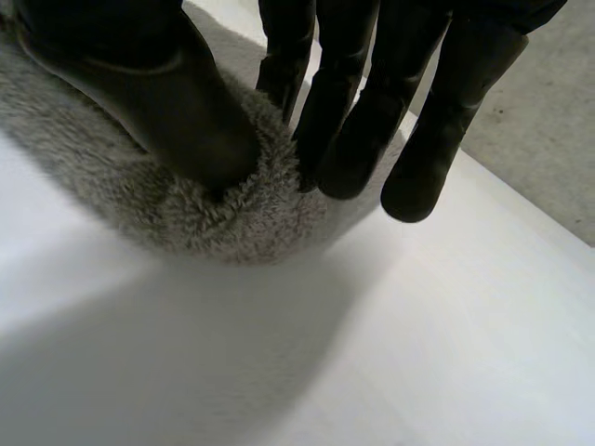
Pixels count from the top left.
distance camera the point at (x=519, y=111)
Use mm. About 538 millimeters.
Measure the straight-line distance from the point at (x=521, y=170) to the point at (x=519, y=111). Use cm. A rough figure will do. About 9 centimeters.
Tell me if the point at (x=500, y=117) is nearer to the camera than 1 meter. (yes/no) Yes.
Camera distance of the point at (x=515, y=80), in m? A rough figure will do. About 0.53 meters.
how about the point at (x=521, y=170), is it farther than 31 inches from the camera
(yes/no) No.
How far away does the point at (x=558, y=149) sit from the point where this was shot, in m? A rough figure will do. About 0.52 meters.
